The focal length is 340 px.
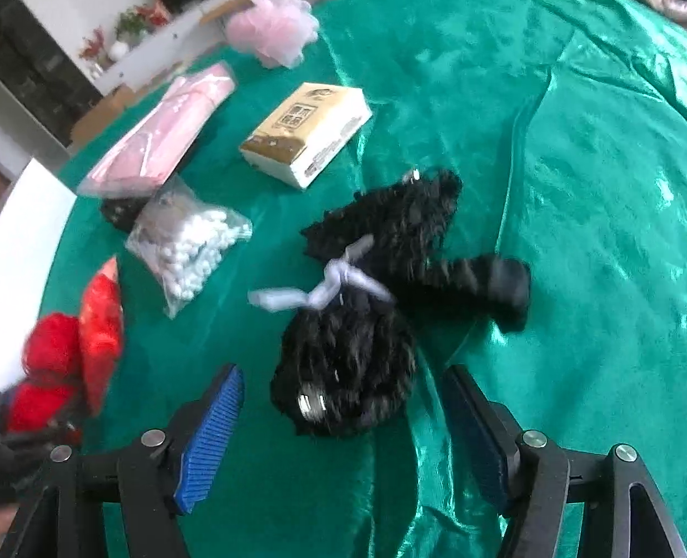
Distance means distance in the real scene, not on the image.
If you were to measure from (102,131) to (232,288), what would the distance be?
0.585 m

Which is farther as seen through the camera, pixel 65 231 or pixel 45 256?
pixel 65 231

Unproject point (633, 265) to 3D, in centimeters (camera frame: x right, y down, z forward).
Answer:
(13.5, -0.7, 11.7)

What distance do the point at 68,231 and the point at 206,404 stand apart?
43.0 centimetres

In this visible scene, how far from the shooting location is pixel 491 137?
0.582 feet

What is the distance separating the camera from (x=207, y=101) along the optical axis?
271 mm

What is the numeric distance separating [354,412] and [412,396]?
0.034m

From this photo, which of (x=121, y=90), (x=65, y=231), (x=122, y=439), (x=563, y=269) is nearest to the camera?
(x=563, y=269)

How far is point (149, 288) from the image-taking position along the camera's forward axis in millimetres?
220

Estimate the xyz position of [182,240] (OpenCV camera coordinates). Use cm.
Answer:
(-9.0, -2.2, 17.7)

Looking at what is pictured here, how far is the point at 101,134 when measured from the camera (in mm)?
489

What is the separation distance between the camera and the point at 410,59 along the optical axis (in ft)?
0.802

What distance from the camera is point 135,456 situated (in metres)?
0.062

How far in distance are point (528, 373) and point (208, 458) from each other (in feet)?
0.385

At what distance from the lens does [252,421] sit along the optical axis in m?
0.149

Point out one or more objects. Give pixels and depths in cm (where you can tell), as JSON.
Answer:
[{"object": "pink bag", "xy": [166, 133], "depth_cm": 23.9}, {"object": "pink mesh puff", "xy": [272, 25]}, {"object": "tissue box", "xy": [308, 131], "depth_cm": 19.5}]

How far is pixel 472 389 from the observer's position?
9.4 cm

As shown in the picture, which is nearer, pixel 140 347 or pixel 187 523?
pixel 187 523
